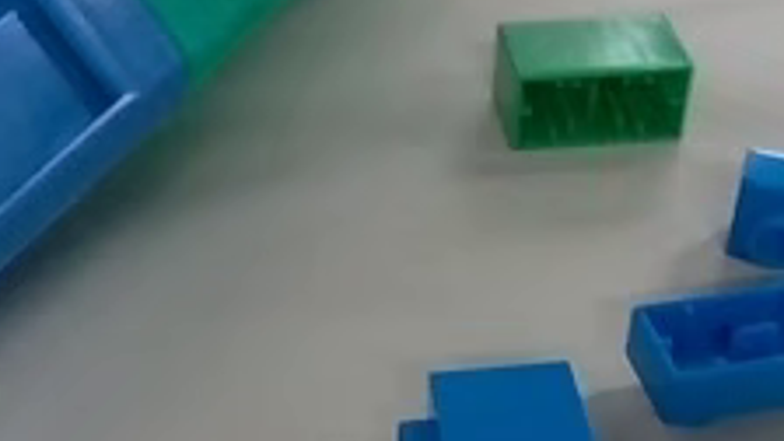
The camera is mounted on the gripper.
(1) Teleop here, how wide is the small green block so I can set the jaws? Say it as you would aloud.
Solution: one inch
